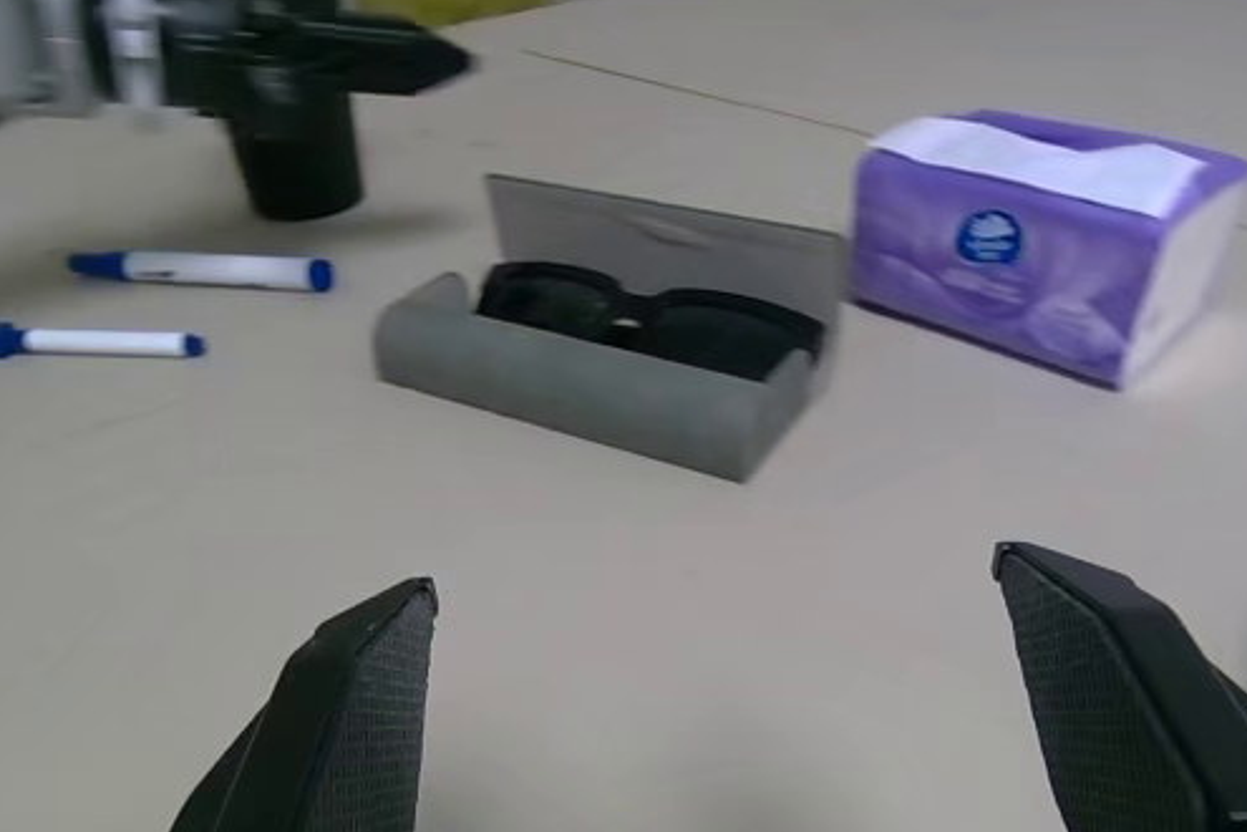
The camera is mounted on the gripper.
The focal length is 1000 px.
**Suppose a caption reads 'the white tissue located at x=1142, y=177 appears on the right side of the marker located at x=301, y=273'. Is the caption correct?**
Yes

**Which would a vertical shutter slit moving right-to-left across the frame expose first, the white tissue located at x=1142, y=177 or the marker located at x=301, y=273?**
The white tissue

